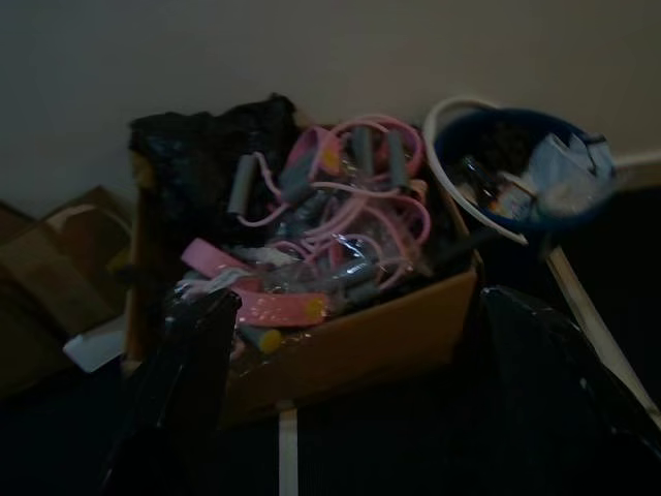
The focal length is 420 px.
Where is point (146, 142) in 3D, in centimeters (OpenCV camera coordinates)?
(-30.9, -17.4, 69.4)

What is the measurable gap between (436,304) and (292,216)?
25.5 centimetres

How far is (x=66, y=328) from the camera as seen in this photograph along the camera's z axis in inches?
32.71

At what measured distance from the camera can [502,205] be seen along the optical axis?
0.749m

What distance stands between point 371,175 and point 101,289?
0.558 metres

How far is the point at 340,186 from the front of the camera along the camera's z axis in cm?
62.1

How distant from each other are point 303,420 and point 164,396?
0.808 meters

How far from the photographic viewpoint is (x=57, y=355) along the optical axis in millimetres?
883

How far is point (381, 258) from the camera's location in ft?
1.961

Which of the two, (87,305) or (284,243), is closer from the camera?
(284,243)

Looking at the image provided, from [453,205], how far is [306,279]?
0.265 metres

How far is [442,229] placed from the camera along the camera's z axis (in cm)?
66.6

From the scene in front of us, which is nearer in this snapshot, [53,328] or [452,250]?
[452,250]

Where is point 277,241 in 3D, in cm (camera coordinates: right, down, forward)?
(-8.7, -1.0, 65.9)

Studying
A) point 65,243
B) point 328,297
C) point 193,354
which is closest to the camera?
point 193,354

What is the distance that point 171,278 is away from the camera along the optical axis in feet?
2.322

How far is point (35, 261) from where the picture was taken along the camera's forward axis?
74.3 centimetres

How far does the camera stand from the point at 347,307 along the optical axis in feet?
1.957

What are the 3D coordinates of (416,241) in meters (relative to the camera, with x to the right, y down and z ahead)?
(0.127, -0.010, 0.645)

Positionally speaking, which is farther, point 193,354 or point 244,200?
point 244,200

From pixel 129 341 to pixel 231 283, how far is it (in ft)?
0.586

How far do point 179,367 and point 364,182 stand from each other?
59.5 centimetres

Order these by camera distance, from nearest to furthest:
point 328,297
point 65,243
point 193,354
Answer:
point 193,354 → point 328,297 → point 65,243
